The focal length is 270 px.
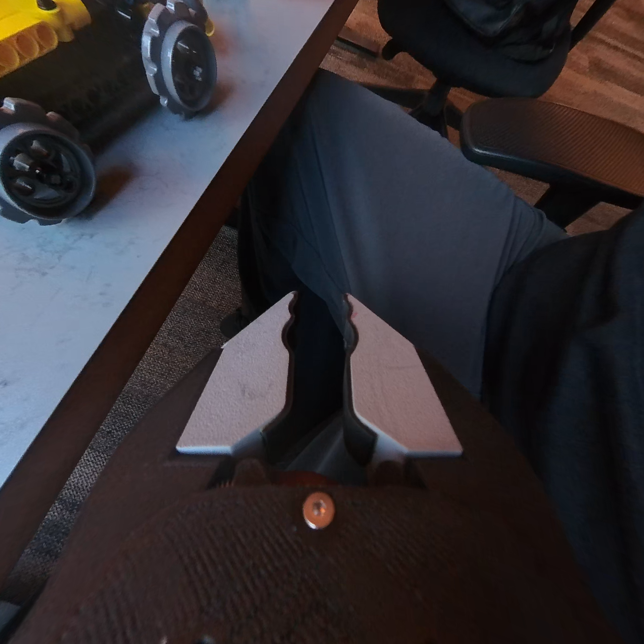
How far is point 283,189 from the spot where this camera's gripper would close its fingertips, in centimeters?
16.5

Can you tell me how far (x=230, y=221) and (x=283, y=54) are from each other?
77.7cm

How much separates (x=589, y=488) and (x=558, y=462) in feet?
0.043

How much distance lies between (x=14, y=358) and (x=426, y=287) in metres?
0.223

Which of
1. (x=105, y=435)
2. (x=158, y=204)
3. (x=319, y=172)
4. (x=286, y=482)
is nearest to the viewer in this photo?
(x=286, y=482)

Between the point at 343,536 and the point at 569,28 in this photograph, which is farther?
the point at 569,28

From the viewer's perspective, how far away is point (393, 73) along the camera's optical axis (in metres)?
1.280

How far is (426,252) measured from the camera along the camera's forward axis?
0.711ft

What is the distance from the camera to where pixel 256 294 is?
52.7 cm

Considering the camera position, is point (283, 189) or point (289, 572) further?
point (283, 189)

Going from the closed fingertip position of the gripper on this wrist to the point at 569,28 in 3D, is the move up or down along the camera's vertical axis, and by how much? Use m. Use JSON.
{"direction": "up", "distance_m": 0.722}

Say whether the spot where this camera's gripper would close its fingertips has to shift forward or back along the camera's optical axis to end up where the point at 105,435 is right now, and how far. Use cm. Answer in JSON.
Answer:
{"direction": "forward", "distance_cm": 50.0}

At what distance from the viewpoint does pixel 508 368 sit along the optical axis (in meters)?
0.173

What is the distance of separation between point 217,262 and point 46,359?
2.653 ft

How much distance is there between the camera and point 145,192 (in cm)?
12.4

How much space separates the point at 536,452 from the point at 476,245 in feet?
0.518

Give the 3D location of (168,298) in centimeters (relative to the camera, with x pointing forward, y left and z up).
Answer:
(12.6, 7.1, 1.1)

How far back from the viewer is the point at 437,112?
0.919 m

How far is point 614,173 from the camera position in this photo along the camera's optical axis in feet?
0.835

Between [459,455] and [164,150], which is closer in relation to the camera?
[459,455]

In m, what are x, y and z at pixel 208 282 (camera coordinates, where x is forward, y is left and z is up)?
(0.818, 0.345, 0.119)

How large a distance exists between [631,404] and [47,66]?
0.271 metres

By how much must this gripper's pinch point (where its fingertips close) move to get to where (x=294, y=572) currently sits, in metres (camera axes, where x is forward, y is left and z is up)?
(-0.110, 0.004, -0.055)

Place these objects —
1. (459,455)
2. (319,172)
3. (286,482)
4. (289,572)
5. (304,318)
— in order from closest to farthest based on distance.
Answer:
(289,572) → (459,455) → (286,482) → (319,172) → (304,318)

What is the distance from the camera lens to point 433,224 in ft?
0.739

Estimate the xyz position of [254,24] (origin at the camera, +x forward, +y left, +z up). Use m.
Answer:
(0.178, 0.044, 0.196)

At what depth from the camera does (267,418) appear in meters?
0.070
